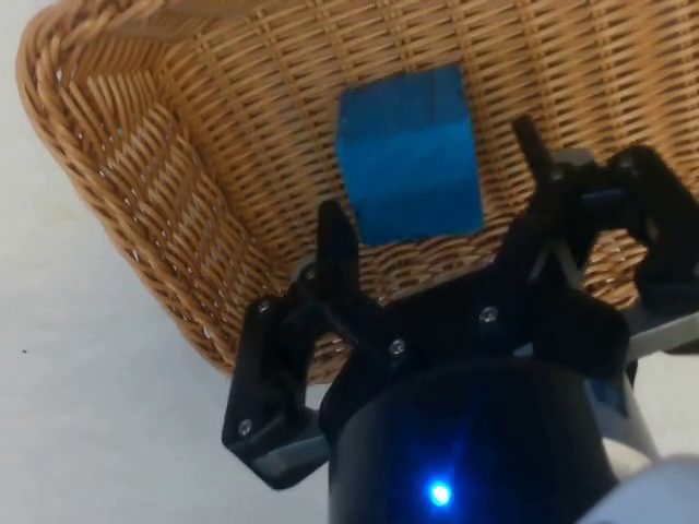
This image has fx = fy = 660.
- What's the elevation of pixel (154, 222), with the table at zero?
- 2.2 in
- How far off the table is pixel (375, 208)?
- 2.8 in
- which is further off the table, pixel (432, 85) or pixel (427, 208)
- Pixel (427, 208)
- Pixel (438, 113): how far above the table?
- 2.3 in
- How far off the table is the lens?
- 11.0 in
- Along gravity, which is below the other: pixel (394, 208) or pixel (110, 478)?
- Pixel (110, 478)
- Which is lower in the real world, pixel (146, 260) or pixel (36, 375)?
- Pixel (36, 375)
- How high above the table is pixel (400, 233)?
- 2.8 in
